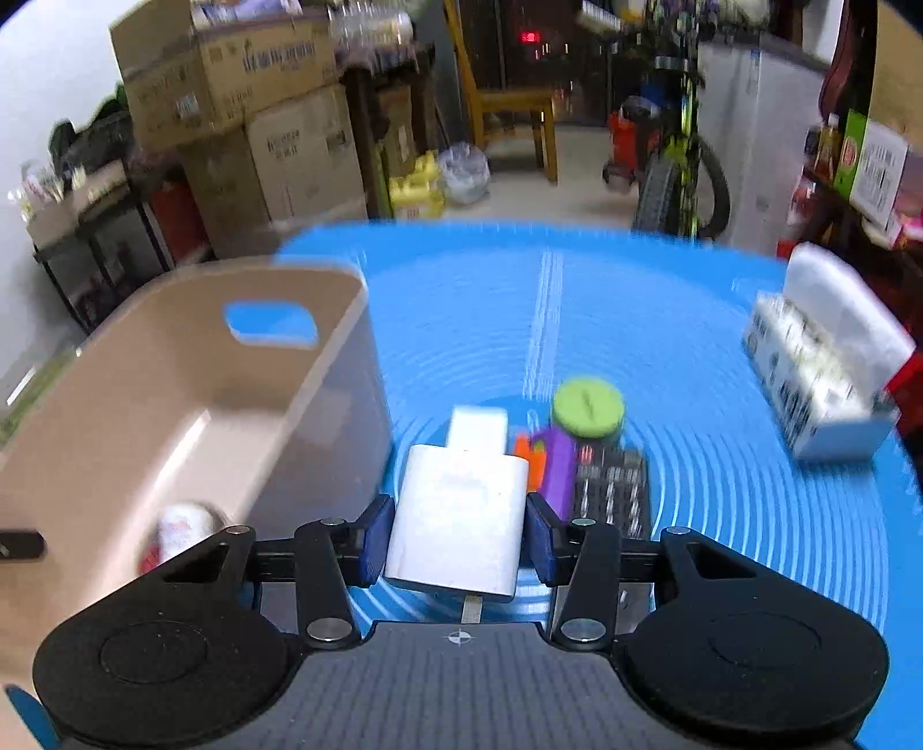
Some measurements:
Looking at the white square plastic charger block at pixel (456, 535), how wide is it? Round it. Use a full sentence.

For the white square plastic charger block at pixel (456, 535), the width is 4 cm.

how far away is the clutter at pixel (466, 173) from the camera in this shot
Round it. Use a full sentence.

The range from the camera to the clutter at pixel (466, 173) is 158 cm.

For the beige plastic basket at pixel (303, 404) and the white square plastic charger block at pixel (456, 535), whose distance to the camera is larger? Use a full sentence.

Comparing the white square plastic charger block at pixel (456, 535) and the beige plastic basket at pixel (303, 404), the more distant object is the beige plastic basket.

